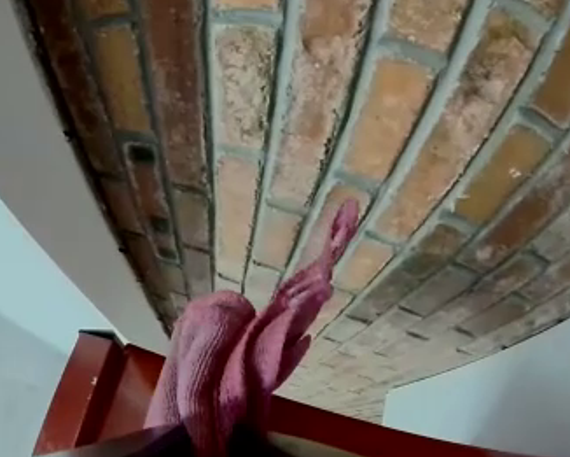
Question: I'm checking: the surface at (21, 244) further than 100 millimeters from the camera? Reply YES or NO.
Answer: YES.

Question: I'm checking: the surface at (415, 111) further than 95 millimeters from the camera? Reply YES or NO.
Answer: YES.

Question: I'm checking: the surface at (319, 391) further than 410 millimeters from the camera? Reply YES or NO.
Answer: YES.

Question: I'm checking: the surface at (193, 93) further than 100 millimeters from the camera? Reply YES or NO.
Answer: YES.

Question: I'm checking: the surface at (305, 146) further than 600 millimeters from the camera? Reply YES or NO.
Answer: NO.

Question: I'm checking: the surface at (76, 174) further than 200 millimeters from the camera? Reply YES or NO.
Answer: YES.

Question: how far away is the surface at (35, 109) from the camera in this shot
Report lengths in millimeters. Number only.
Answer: 164

